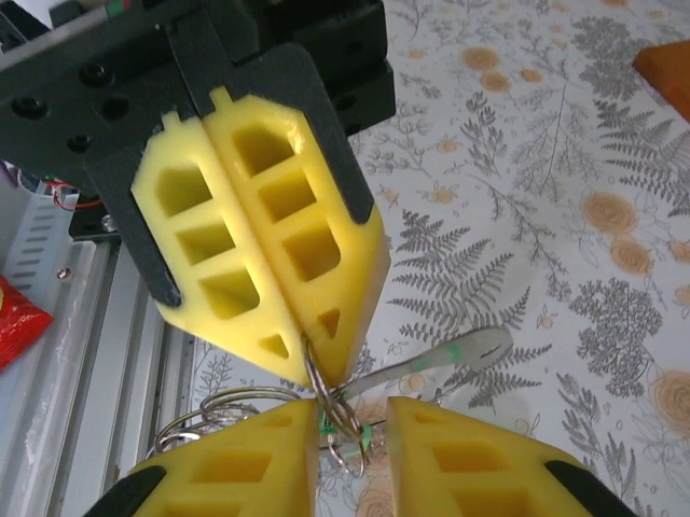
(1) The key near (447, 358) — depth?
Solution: ~0.272 metres
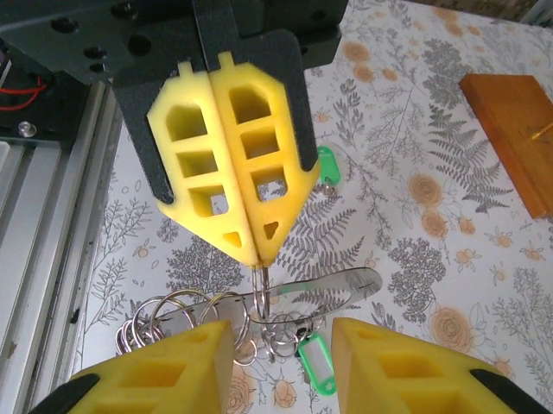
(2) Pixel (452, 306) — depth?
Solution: ~0.313 metres
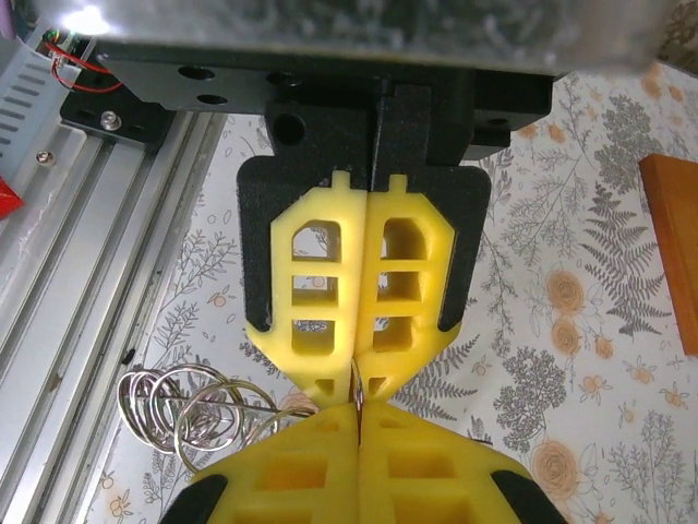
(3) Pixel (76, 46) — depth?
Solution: ~0.320 metres
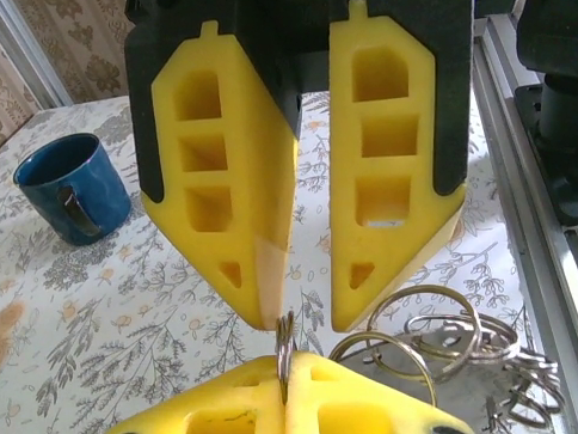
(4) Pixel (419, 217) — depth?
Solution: ~0.090 metres
